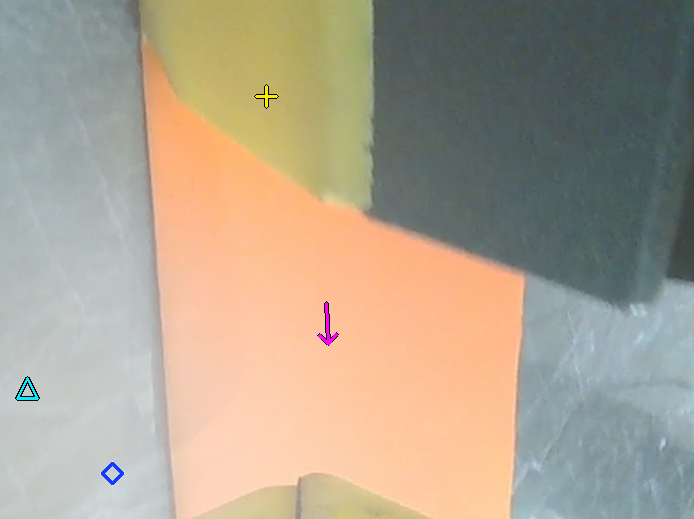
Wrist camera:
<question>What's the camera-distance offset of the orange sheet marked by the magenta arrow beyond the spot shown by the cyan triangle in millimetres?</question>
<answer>From the viewpoint, the orange sheet marked by the magenta arrow is farther than the spot shown by the cyan triangle by approximately 38 mm.</answer>
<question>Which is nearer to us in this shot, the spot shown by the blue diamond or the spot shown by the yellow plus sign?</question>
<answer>Of the two, the spot shown by the blue diamond and the spot shown by the yellow plus sign, the one nearest the camera is the spot shown by the yellow plus sign.</answer>
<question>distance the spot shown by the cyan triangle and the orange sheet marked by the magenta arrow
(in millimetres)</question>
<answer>The distance from the spot shown by the cyan triangle to the orange sheet marked by the magenta arrow is 54 mm.</answer>
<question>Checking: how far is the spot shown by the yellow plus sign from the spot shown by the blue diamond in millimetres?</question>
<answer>The straight-line distance between the spot shown by the yellow plus sign and the spot shown by the blue diamond is 60 mm.</answer>
